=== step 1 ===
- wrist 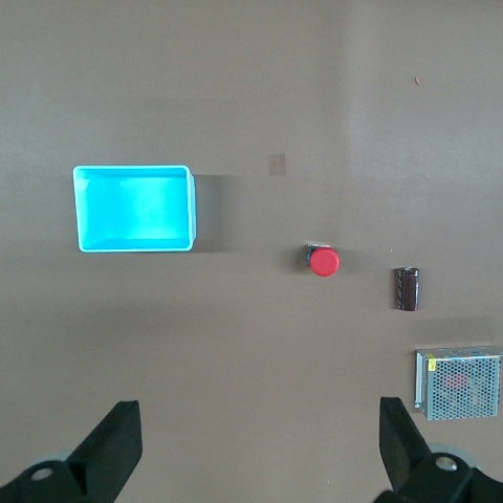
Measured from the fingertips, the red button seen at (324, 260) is 37 centimeters away.
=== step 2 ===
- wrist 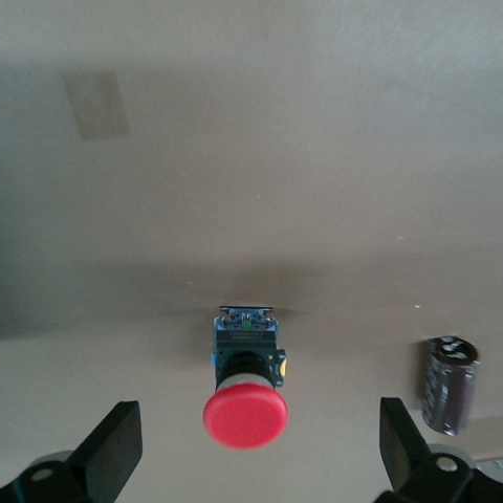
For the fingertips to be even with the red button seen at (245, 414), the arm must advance 2 centimeters.
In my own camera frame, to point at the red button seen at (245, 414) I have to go down.
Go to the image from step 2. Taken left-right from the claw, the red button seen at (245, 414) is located 1 centimeter left.
